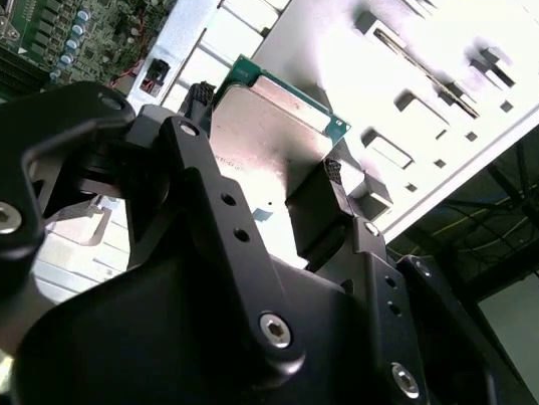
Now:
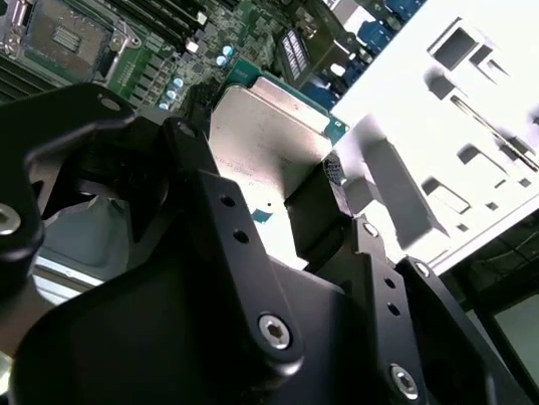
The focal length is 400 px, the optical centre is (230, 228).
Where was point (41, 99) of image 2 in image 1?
on the gripper
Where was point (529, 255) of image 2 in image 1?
[516, 244]
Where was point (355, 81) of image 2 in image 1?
out of view
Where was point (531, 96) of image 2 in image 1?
[466, 33]
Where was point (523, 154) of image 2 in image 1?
[459, 98]
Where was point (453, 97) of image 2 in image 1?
[377, 32]
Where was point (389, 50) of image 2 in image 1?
out of view
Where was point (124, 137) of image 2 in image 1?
on the gripper
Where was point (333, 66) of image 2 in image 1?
out of view
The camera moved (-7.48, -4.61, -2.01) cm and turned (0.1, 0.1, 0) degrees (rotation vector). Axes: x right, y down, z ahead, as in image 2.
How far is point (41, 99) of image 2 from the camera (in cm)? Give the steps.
Match in image 1: it moves with the camera, so can't triangulate
Depth by eye ≈ 9.3 cm
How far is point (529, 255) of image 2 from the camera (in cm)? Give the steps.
Match in image 1: (516, 244)
Lens distortion: too large to triangulate
Depth by eye ≈ 167.1 cm
